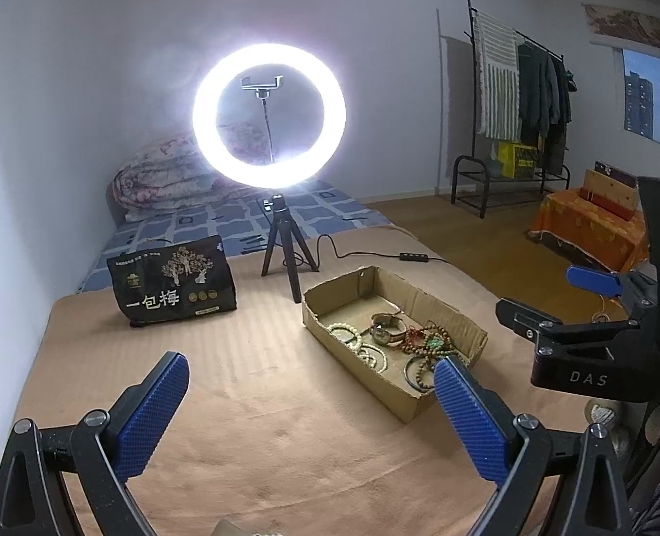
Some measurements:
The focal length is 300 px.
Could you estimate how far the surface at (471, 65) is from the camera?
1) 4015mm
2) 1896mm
2
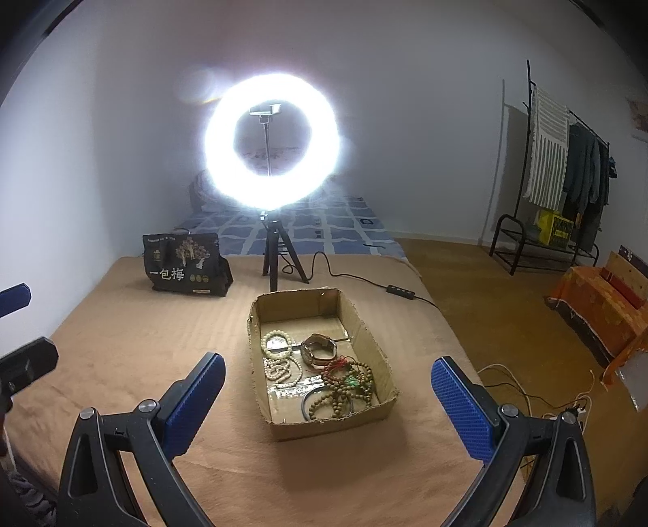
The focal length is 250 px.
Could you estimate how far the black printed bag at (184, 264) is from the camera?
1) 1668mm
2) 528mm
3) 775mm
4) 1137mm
2
